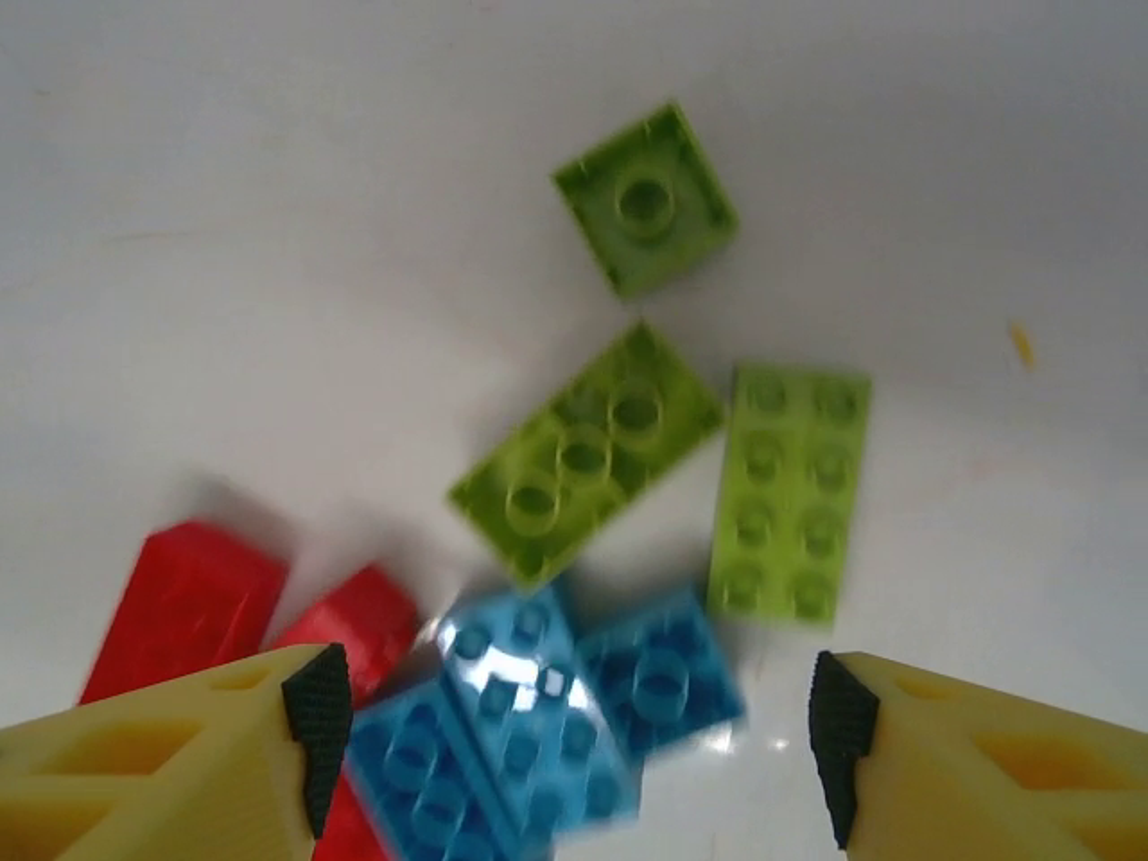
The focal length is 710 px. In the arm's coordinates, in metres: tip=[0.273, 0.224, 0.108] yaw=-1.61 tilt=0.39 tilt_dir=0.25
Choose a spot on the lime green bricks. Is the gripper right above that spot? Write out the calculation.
Lime green bricks: pixel (582, 458)
Where the gripper would land: (620, 525)
Offset right in the image ~ -0.008 m
Offset up in the image ~ 0.020 m
Image right, in the arm's axes = (cos(yaw), sin(yaw)) = (cos(-1.61), sin(-1.61)) = (-0.039, -0.999)
Image up, in the arm's axes = (-sin(yaw), cos(yaw)) = (0.999, -0.039)
Move = offset right * image right + offset up * image up = -0.008 * (-0.039, -0.999) + 0.020 * (0.999, -0.039) = (0.020, 0.007) m
Target = tip + move = (0.273, 0.224) + (0.020, 0.007) = (0.293, 0.231) m
Distance to move = sqrt(0.020**2 + 0.007**2) = 0.021 m
Lined up (within 0.02 m)? 0.021 >= 0.02, so no
